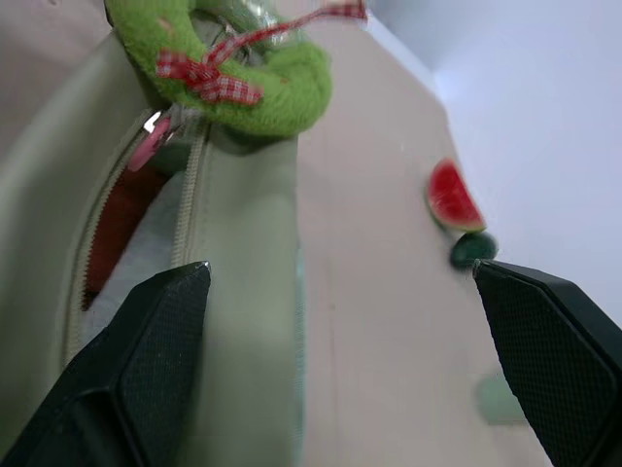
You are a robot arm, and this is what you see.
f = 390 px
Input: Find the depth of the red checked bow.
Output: 112 mm.
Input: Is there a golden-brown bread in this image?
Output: Nope.
